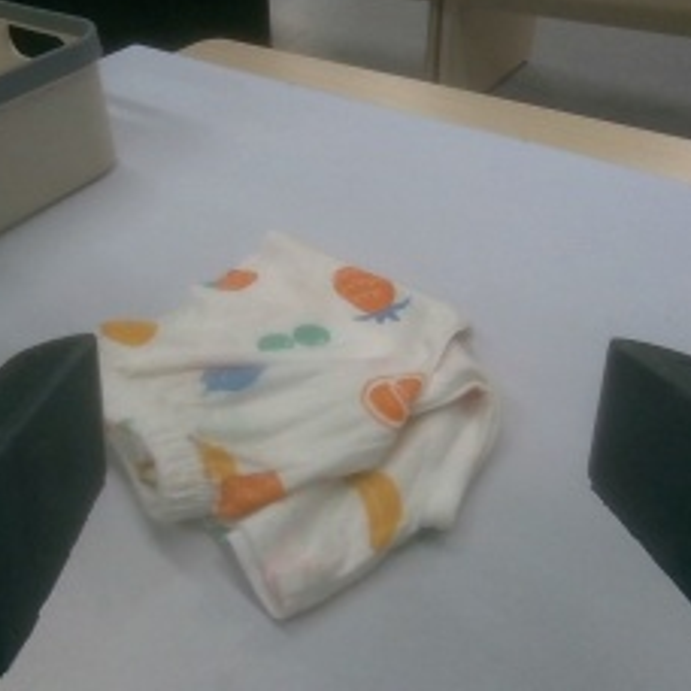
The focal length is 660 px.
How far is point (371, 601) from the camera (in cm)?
21.2
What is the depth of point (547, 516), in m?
0.23
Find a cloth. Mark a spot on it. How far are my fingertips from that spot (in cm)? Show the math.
Where the fingertips would meet: pixel (338, 378), depth ~ 11.2 cm
Cloth: pixel (304, 410), depth ~ 24.5 cm
Ahead = object depth - fingertip depth = 24.5 - 11.2 = 13.3 cm
Right of the fingertips ~ -0.2 cm
Down from the fingertips ~ 2.2 cm
Straight-line distance = sqrt(ahead**2 + right**2 + down**2) = sqrt(13.3**2 + (-0.2)**2 + 2.2**2) = 13.5 cm
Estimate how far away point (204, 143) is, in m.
0.46
